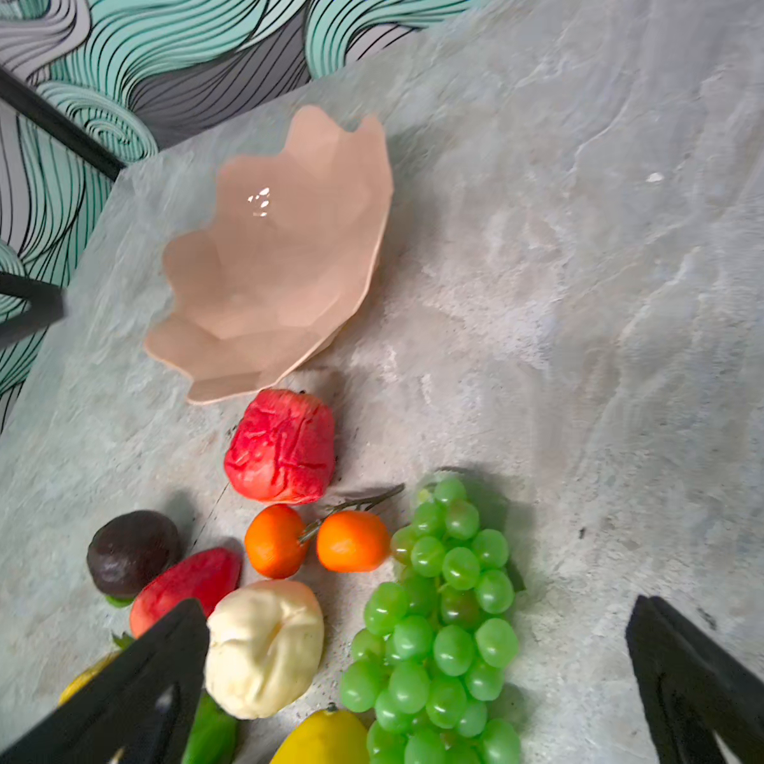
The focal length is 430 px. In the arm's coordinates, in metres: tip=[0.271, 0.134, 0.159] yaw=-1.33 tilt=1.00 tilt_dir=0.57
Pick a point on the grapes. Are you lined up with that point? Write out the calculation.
Grapes: at (439, 621)
Going straight down, the gripper lands at: (545, 608)
Offset right in the image: about -0.044 m
Offset up in the image: about -0.006 m
Image right, in the arm's axes = (cos(yaw), sin(yaw)) = (cos(-1.33), sin(-1.33)) = (0.238, -0.971)
Image up, in the arm's axes = (-sin(yaw), cos(yaw)) = (0.971, 0.238)
Move = offset right * image right + offset up * image up = -0.044 * (0.238, -0.971) + (-0.006) * (0.971, 0.238) = (-0.016, 0.041) m
Target = tip + move = (0.271, 0.134) + (-0.016, 0.041) = (0.255, 0.175) m
Length of the move = sqrt((-0.016)^2 + 0.041^2) = 0.044 m
Lined up (within 0.02 m)? 0.044 >= 0.02, so no
